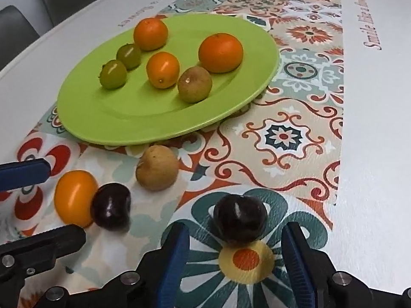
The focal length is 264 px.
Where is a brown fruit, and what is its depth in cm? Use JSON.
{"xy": [157, 167], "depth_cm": 14.8}
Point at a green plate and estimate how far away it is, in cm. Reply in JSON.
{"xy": [90, 115], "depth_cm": 19.4}
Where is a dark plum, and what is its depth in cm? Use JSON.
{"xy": [111, 206], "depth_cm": 13.2}
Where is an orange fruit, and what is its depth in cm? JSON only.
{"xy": [75, 196], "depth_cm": 13.6}
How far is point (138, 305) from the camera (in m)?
0.069
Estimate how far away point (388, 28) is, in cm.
31.2
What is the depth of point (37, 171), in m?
0.143
